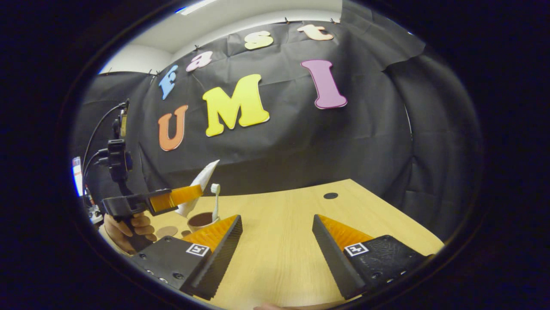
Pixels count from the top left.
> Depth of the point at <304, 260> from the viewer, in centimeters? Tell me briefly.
Somewhere near 18.3 cm.
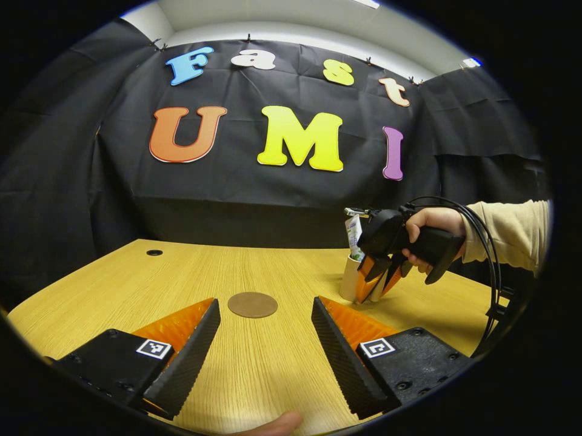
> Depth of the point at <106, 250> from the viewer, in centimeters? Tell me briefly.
Somewhere near 44.6 cm.
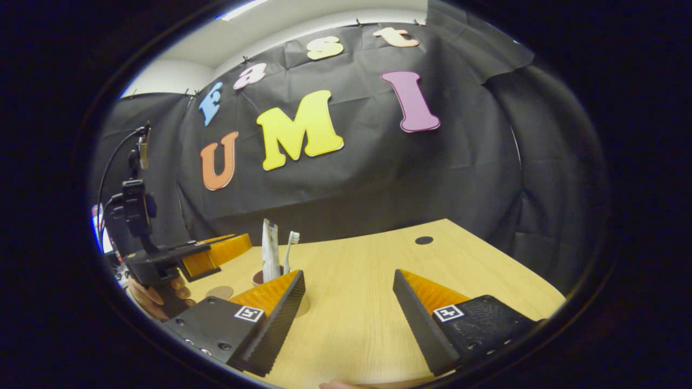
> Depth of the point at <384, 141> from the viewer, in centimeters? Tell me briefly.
Somewhere near 54.1 cm.
